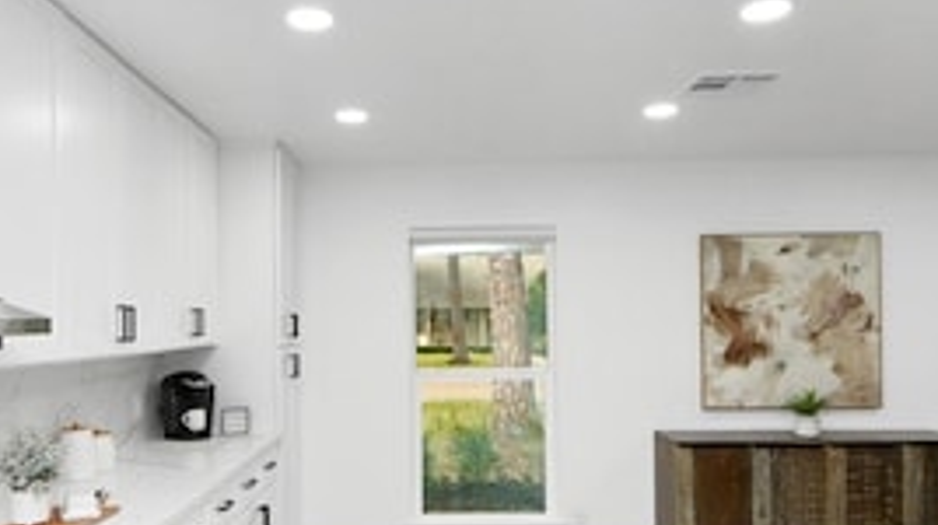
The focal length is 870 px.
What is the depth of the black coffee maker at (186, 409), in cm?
436.3
